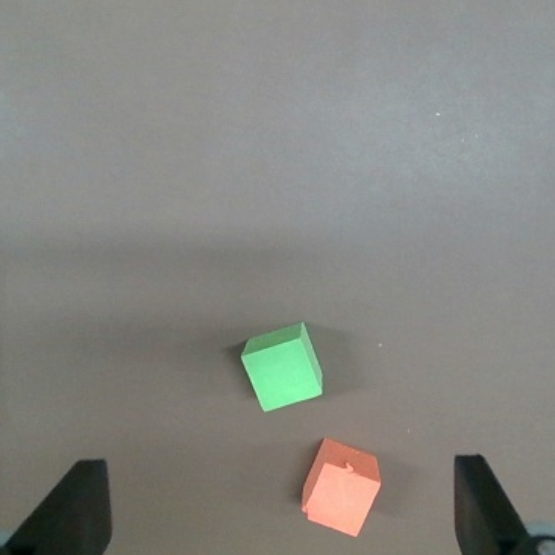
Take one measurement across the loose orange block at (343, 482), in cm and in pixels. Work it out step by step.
Real size: about 8.0 cm
Opposite edges: (326, 527), (356, 449)
Size in the image = sqrt((356 - 326)^2 + (527 - 449)^2) = 84 px
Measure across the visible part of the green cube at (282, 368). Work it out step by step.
Real size: about 6.6 cm
Opposite edges: (249, 379), (316, 357)
Size in the image = sqrt((316 - 249)^2 + (379 - 357)^2) = 71 px
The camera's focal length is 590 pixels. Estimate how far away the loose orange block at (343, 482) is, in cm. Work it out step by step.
Distance from the camera = focal length * real size / size in the image = 590 * 8.0 / 84 = 56.2 cm
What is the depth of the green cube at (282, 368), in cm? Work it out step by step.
Distance from the camera = focal length * real size / size in the image = 590 * 6.6 / 71 = 54.8 cm
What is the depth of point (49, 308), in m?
0.61
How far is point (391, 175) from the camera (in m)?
0.59
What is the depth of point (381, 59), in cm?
57.6
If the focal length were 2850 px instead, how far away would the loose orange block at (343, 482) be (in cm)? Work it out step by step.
Distance from the camera = focal length * real size / size in the image = 2850 * 8.0 / 84 = 271.4 cm
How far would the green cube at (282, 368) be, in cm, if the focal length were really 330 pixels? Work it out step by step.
Distance from the camera = focal length * real size / size in the image = 330 * 6.6 / 71 = 30.7 cm
